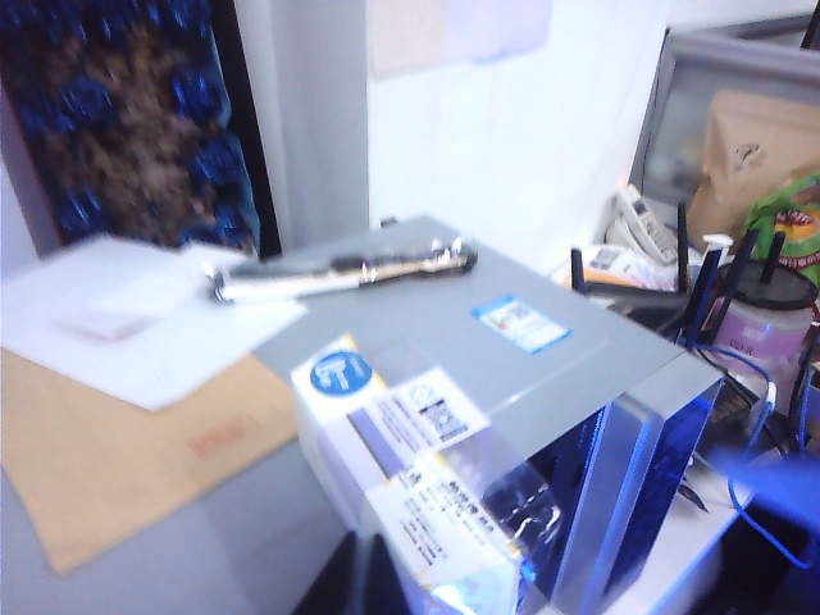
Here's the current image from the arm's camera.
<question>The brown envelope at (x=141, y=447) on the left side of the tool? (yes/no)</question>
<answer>Yes</answer>
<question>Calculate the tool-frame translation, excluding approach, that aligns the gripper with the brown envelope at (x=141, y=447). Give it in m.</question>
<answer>0.143 meters left, 0.139 meters down</answer>
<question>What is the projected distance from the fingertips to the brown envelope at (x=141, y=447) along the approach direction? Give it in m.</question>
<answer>0.174 meters</answer>
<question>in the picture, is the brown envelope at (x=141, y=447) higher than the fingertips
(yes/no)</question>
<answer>Yes</answer>
